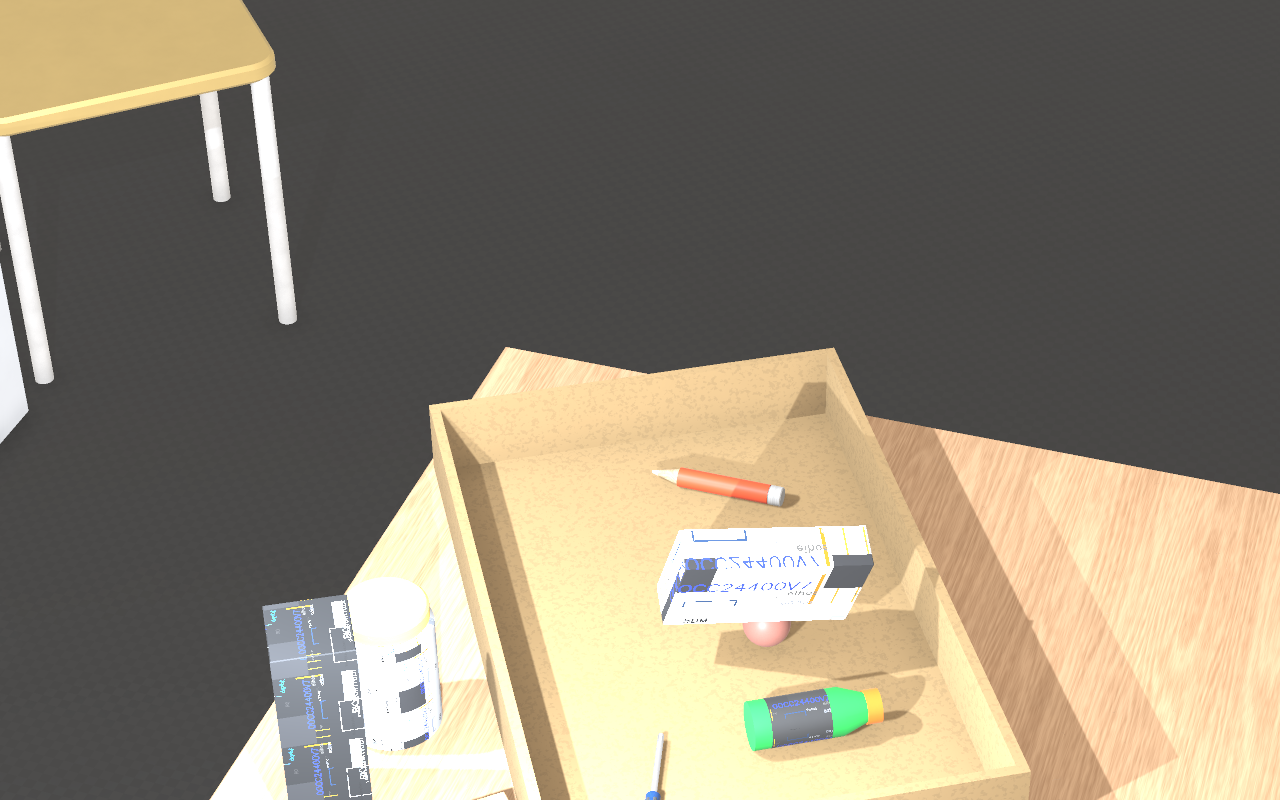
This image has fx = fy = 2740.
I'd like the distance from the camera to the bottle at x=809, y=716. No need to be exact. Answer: The bottle at x=809, y=716 sits 231 centimetres from the camera.
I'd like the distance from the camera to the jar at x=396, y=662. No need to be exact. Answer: The jar at x=396, y=662 sits 228 centimetres from the camera.
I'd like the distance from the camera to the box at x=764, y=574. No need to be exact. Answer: The box at x=764, y=574 sits 233 centimetres from the camera.
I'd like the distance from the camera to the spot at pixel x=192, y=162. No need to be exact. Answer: The spot at pixel x=192, y=162 sits 460 centimetres from the camera.
